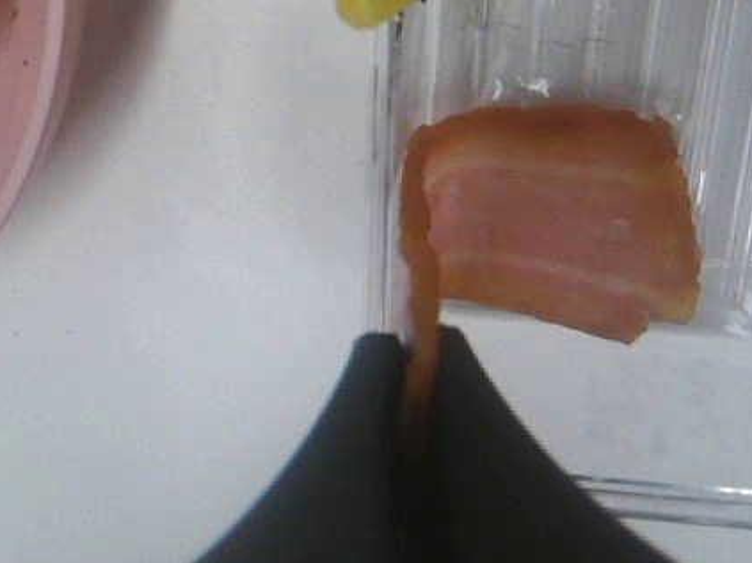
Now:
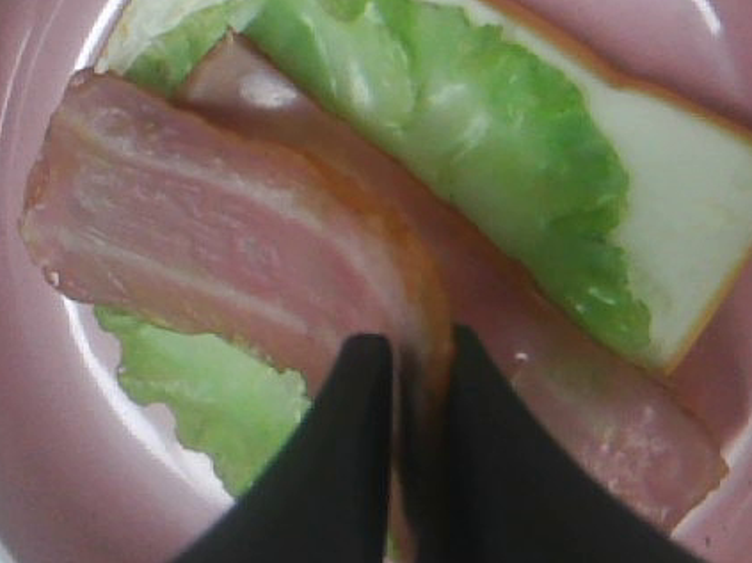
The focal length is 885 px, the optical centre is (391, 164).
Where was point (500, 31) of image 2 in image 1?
out of view
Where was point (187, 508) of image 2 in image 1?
out of view
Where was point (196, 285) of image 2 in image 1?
out of view
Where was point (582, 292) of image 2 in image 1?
out of view
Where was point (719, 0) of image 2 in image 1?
out of view
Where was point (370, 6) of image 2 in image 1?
out of view
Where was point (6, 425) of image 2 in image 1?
out of view
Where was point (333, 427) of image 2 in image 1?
on the gripper
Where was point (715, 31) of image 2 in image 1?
out of view
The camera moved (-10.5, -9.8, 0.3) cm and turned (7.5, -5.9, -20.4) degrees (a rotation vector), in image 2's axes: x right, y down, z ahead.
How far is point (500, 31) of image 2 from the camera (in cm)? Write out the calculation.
Same point in image 1: out of view, so can't triangulate
Estimated depth ≈ 16.1 cm
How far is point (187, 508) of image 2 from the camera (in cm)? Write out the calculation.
Same point in image 1: out of view, so can't triangulate
Estimated depth ≈ 21.1 cm
